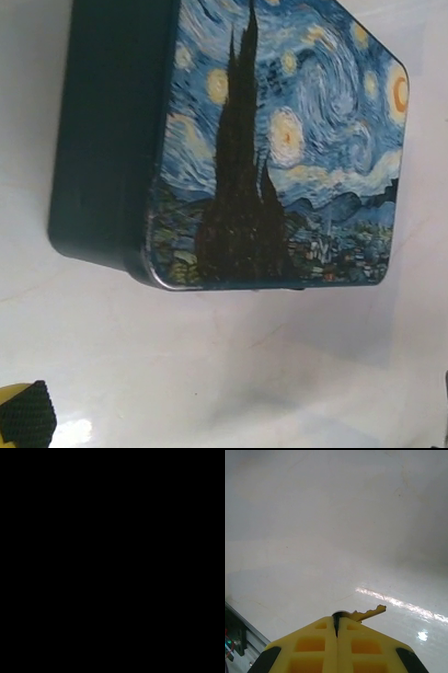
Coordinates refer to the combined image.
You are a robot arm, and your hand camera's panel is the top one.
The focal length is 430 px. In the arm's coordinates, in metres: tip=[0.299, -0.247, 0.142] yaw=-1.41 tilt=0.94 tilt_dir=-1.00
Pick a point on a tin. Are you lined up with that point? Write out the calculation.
Tin: at (276, 146)
Where the gripper would land if it went straight down: (19, 311)
Offset right in the image ≈ 0.069 m
Offset up in the image ≈ 0.063 m
Image right, in the arm's axes = (cos(yaw), sin(yaw)) = (cos(-1.41), sin(-1.41)) = (0.160, -0.987)
Image up, in the arm's axes = (-sin(yaw), cos(yaw)) = (0.987, 0.160)
Move = offset right · image right + offset up · image up = 0.069 · (0.160, -0.987) + 0.063 · (0.987, 0.160) = (0.073, -0.058) m
Target = tip + move = (0.299, -0.247) + (0.073, -0.058) = (0.372, -0.305) m
Distance to move = √(0.073² + (-0.058)²) = 0.093 m
Lined up (within 0.02 m)? 0.093 ≥ 0.02, so no
